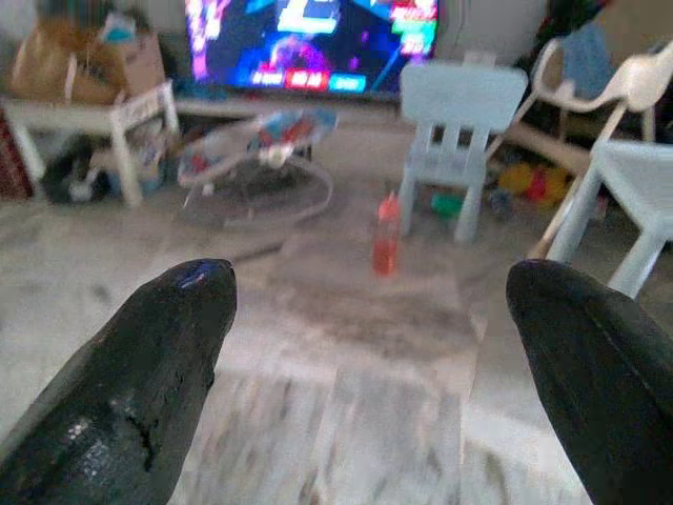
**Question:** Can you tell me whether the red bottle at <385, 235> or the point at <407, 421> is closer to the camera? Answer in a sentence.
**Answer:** In the depth comparison of the red bottle at <385, 235> and the point at <407, 421>, the closer one is the point at <407, 421>.

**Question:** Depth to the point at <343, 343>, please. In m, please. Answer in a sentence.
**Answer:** The camera is separated from the point at <343, 343> by 1.153 m.

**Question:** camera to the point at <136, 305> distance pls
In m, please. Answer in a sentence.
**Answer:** In this image, the depth of the point at <136, 305> is roughly 0.070 m.

